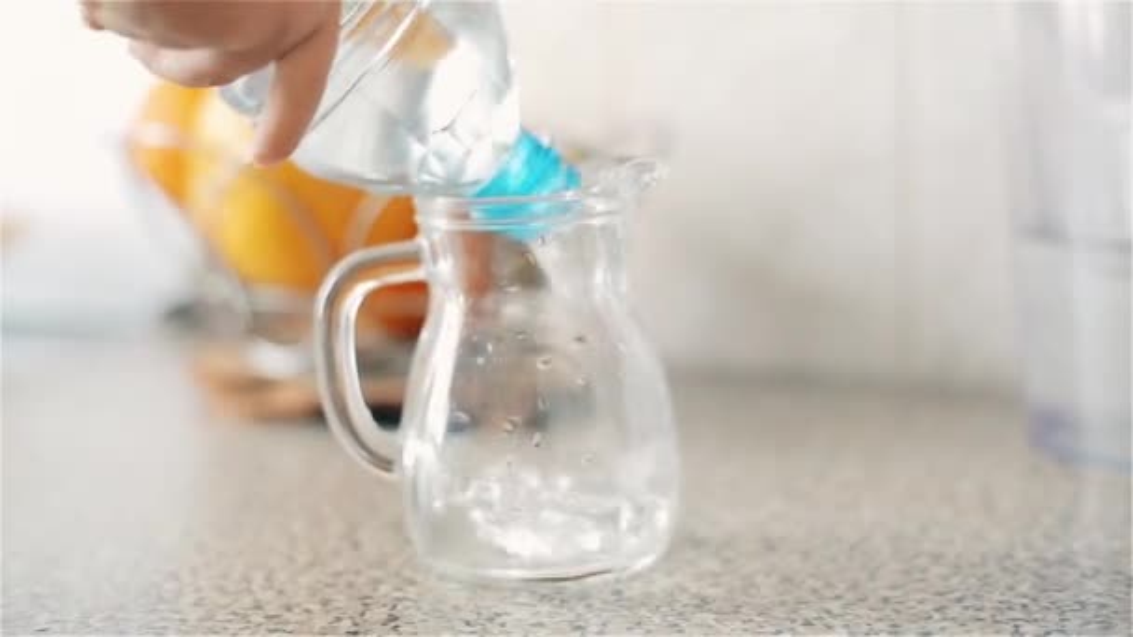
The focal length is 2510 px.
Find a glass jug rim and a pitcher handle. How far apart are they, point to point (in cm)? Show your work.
Glass jug rim: at (552, 205), depth: about 81.7 cm
Pitcher handle: at (345, 349), depth: about 84.7 cm
Offset in the image plane: about 8.4 cm
Depth offset = 84.7 - 81.7 = 3.0 cm
Distance = sqrt(offset in the image plane^2 + depth offset^2) = sqrt(8.4^2 + 3.0^2) = 8.9 cm
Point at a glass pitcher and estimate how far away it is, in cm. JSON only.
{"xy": [517, 388], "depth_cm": 84.0}
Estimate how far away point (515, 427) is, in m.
0.838
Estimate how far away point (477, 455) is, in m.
0.838
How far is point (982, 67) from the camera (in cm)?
110.0
